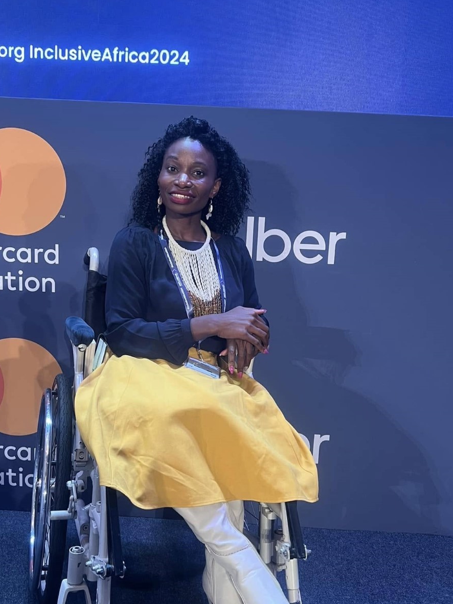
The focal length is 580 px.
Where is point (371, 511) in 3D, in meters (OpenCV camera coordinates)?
(0.63, 0.91, 2.52)

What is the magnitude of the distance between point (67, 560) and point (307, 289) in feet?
4.55

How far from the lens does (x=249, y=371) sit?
5.99ft

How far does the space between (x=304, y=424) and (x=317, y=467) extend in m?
0.20

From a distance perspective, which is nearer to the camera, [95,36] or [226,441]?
[226,441]

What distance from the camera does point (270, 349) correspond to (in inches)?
94.0

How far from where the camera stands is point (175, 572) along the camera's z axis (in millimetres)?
2107

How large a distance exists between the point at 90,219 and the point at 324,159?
94cm

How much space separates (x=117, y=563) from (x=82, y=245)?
1297mm

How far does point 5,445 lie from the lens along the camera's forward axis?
2408 mm

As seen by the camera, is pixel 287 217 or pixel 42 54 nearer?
pixel 287 217

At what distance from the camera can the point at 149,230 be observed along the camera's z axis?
187cm

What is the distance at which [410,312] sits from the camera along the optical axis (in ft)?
7.79

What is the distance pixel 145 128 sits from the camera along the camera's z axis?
2.21 m

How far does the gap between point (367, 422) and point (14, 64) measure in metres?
2.44

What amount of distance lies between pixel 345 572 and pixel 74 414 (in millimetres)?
1203

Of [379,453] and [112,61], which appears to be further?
[112,61]

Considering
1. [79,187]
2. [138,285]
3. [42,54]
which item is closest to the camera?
[138,285]

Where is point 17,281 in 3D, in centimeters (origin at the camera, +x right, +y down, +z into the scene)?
(-84, -8, 228)

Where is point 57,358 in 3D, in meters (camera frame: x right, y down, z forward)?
(-0.70, 0.23, 2.35)

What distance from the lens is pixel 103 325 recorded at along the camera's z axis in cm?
185

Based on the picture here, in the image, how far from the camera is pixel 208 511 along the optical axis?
143 cm

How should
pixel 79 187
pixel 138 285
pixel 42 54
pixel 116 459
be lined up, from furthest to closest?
pixel 42 54 → pixel 79 187 → pixel 138 285 → pixel 116 459
